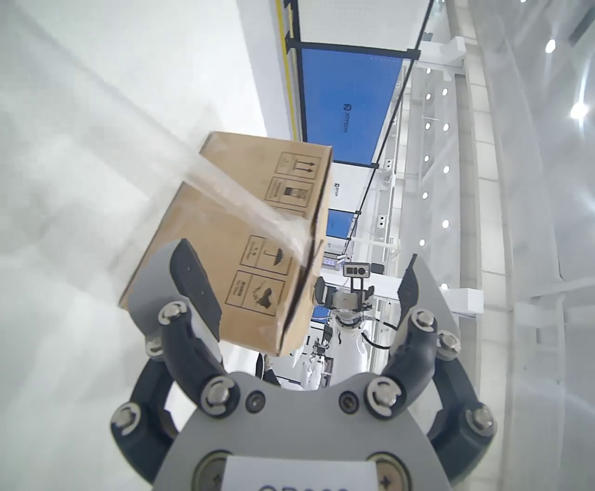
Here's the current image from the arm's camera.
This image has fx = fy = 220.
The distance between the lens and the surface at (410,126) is 737 cm.
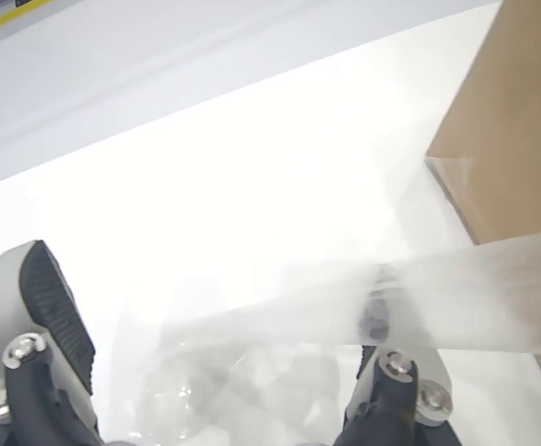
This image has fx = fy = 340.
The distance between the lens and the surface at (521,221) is 16 cm.
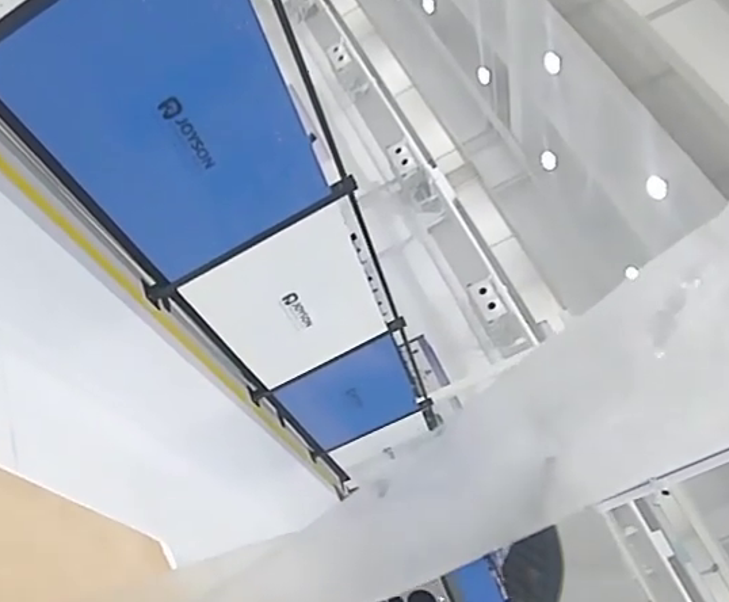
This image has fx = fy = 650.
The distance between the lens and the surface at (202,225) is 317 cm.
